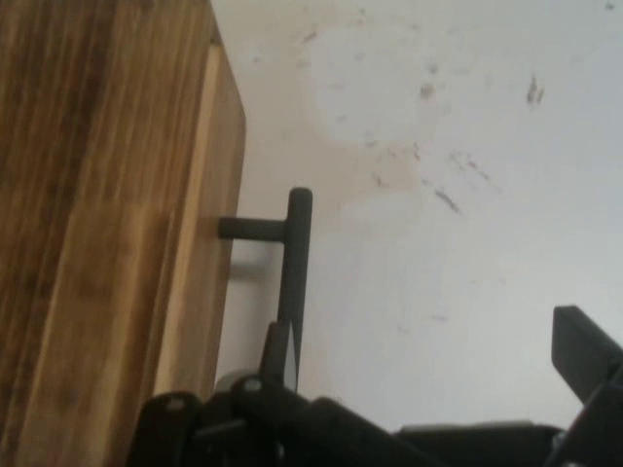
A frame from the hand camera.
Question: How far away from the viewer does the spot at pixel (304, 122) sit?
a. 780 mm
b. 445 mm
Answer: b.

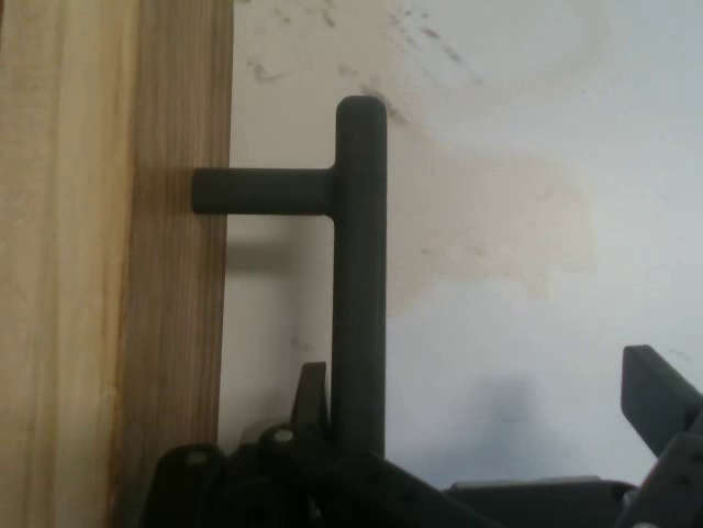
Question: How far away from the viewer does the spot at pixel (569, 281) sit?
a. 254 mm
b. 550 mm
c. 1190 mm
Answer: a.

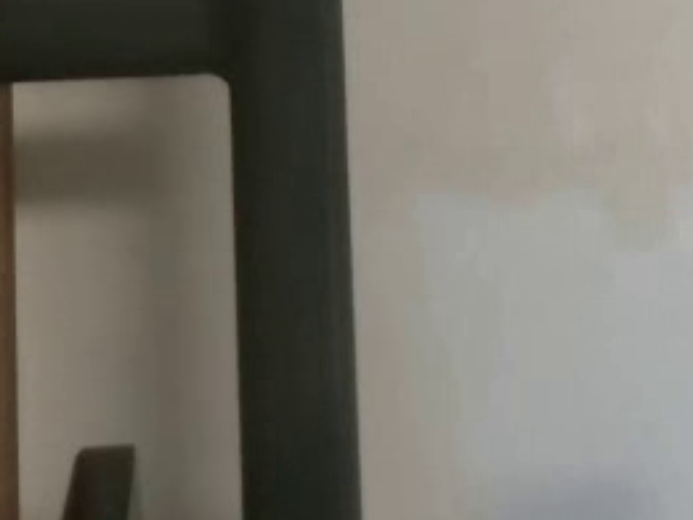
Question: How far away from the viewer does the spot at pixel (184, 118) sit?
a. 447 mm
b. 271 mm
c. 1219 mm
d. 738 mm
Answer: b.

